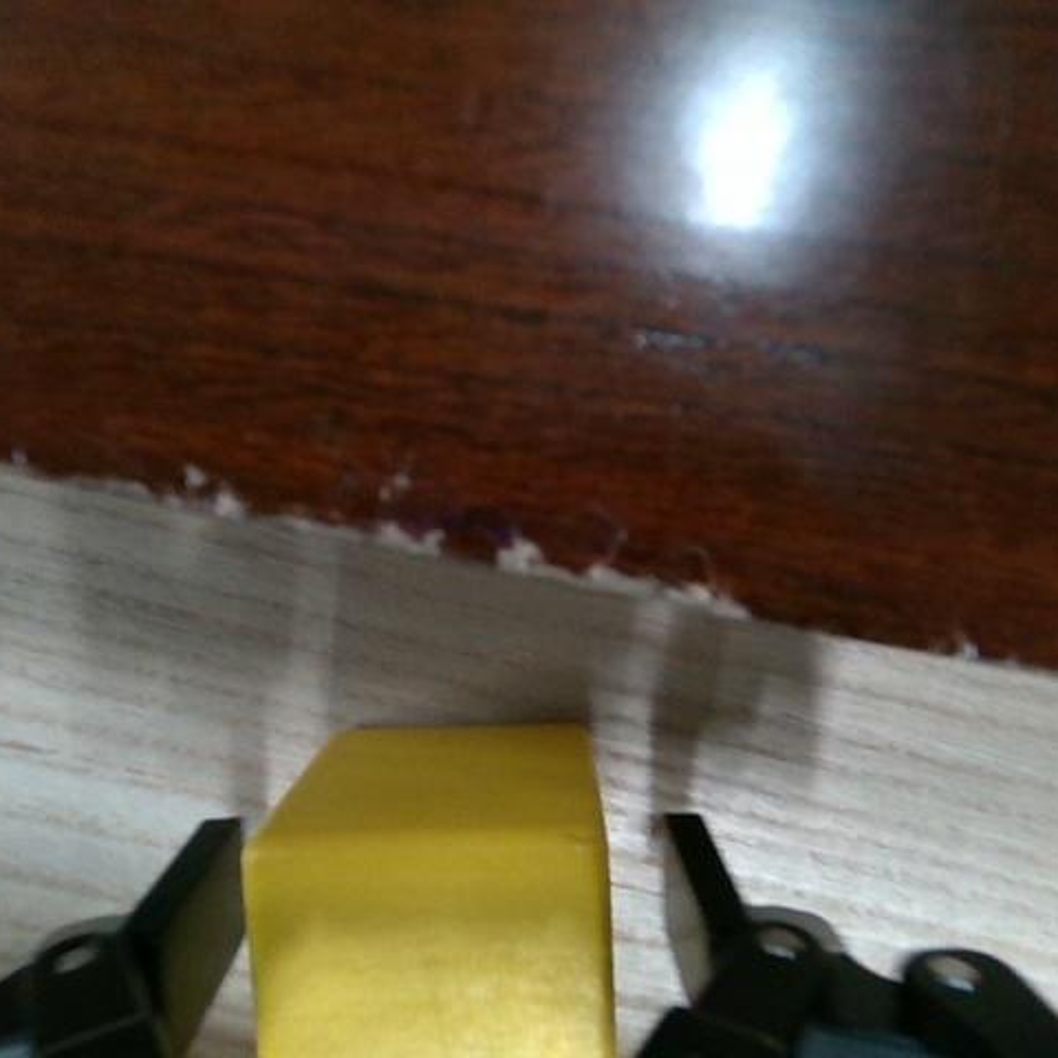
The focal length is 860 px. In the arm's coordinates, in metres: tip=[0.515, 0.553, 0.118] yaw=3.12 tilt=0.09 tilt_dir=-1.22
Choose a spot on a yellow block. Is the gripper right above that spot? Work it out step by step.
Yellow block: pixel (426, 882)
Spot straight below the gripper: (454, 842)
Offset right in the image ≈ 0.001 m
Offset up in the image ≈ 0.016 m, after correcting for the viewing angle (in raw pixels, the point is below the landing spot)
Image right, in the arm's axes = (cos(yaw), sin(yaw)) = (cos(3.12), sin(3.12)) = (-1.000, 0.022)
Image up, in the arm's axes = (-sin(yaw), cos(yaw)) = (-0.022, -1.000)
Move = offset right · image right + offset up · image up = 0.001 · (-1.000, 0.022) + 0.016 · (-0.022, -1.000) = (-0.001, -0.016) m
New position = tip + move = (0.515, 0.553) + (-0.001, -0.016) = (0.514, 0.537) m
Distance to move = √((-0.001)² + (-0.016)²) = 0.016 m
Lined up (within 0.02 m)? 0.016 < 0.02, so yes
